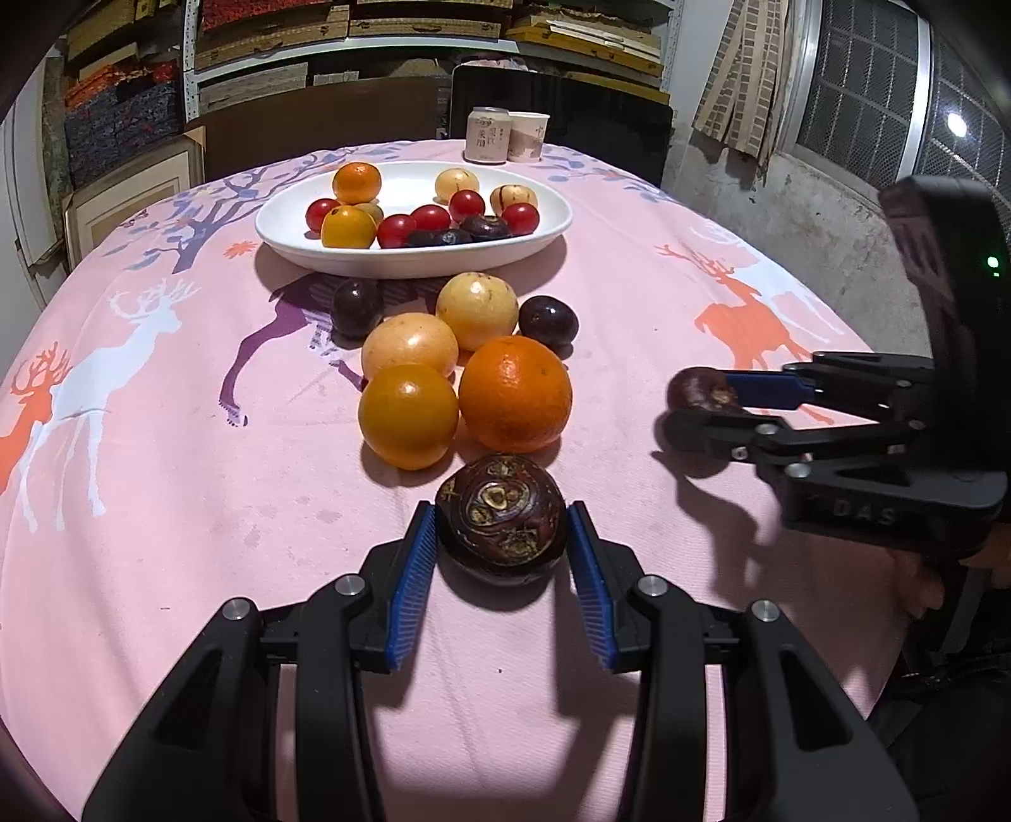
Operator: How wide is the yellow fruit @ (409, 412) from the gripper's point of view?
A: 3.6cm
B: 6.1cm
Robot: A
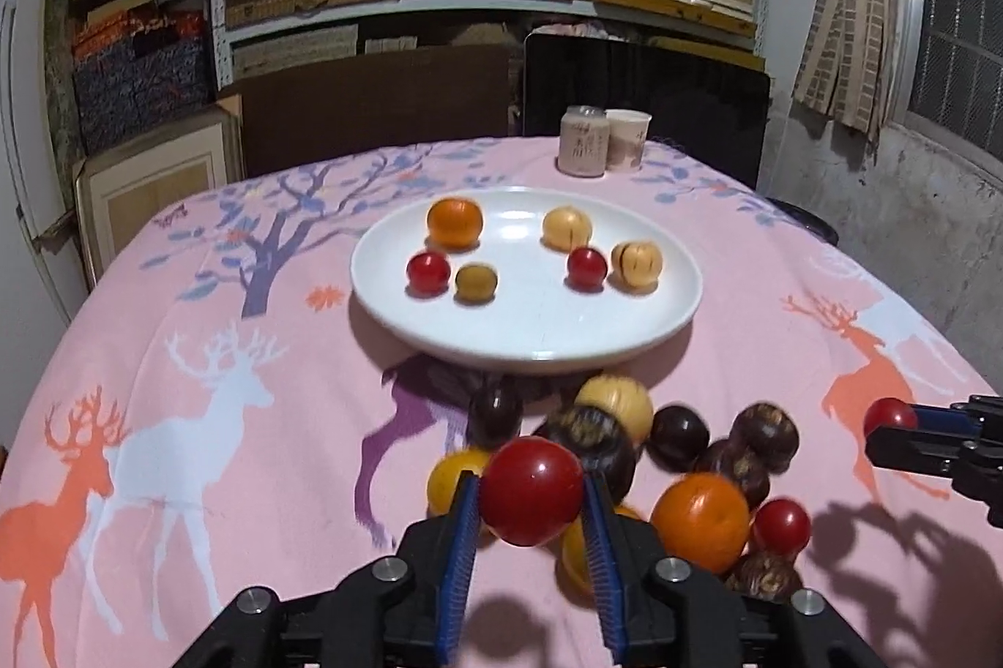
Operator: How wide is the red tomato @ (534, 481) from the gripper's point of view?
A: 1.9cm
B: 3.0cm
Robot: B
